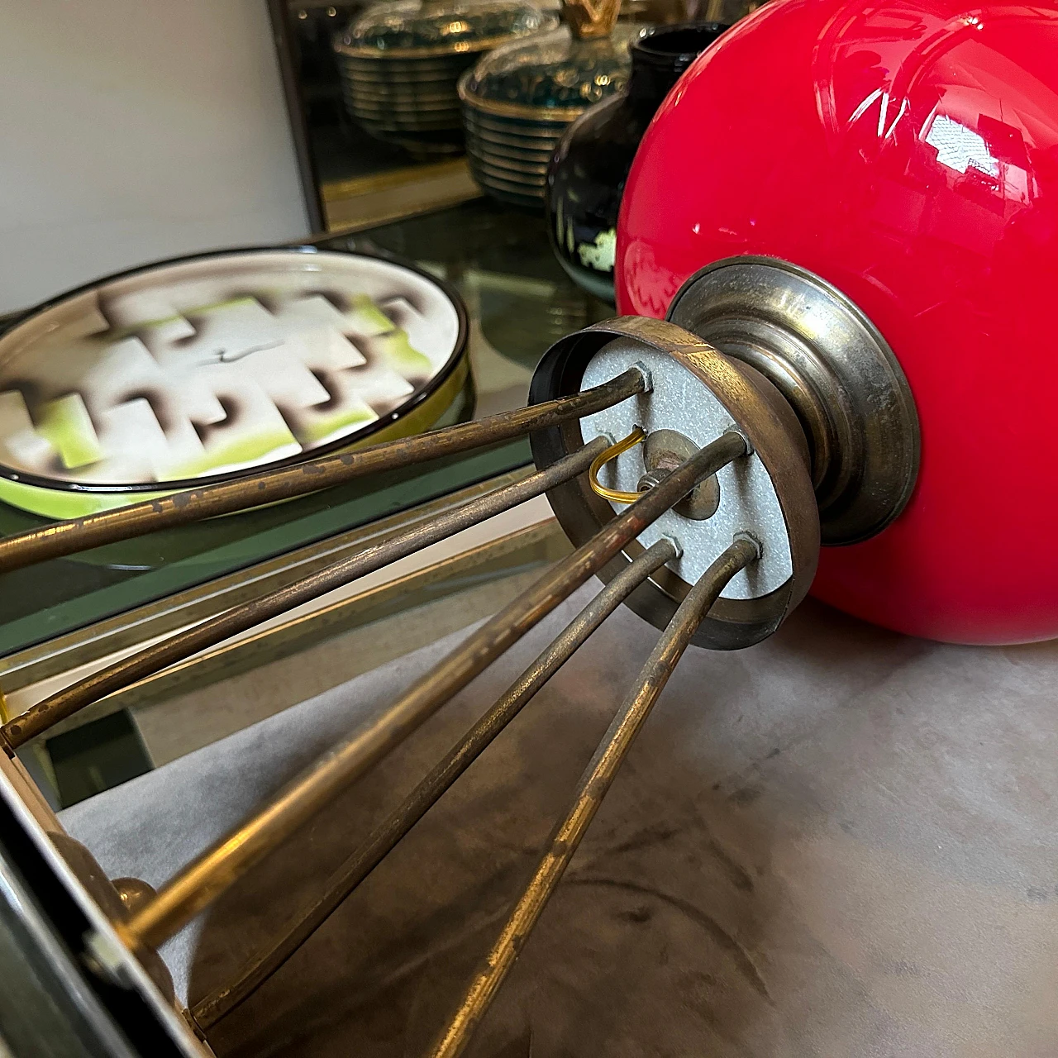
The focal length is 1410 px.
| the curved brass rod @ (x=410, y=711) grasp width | 1.0 cm |
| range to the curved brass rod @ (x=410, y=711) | 47.5 cm |
